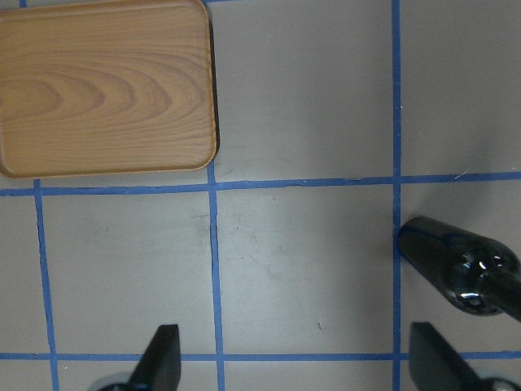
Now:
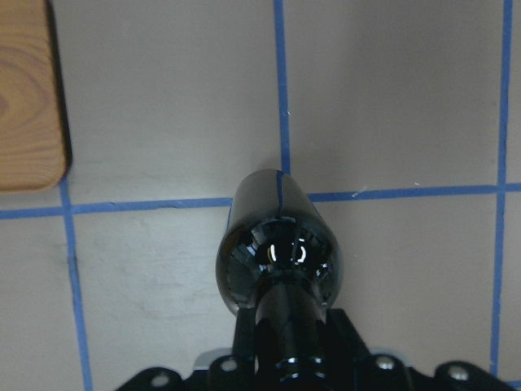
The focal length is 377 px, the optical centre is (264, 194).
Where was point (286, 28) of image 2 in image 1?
[400, 37]
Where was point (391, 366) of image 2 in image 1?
on the gripper
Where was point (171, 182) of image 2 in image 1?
[298, 165]
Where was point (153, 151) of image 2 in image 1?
[284, 139]
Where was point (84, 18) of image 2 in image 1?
[235, 32]
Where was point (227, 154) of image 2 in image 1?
[346, 141]
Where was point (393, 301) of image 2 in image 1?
hidden
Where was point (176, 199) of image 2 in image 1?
[301, 179]
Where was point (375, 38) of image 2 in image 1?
[477, 43]
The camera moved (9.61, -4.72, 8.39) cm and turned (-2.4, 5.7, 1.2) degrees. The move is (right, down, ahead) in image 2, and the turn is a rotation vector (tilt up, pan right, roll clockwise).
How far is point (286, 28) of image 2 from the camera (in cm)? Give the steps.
Match in image 1: (400, 37)
Lens distortion: small
Without the rotation = (400, 37) rotated by (2.4, -5.7, -1.2) degrees = (358, 21)
Shift in x = 358 − 286 = 72 px
Pixels from centre = 358 − 264 = 94 px
Depth = (focal length × move right − pixels from centre × move ahead) / shift = (377 × 9.61 − 94 × 8.39) / 72 = (3622.97 − 788.66) / 72 = 2834.31 / 72 = 39.4 cm
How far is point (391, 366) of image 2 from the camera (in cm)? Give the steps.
Match in image 1: it moves with the camera, so can't triangulate
Depth ≈ 11.2 cm
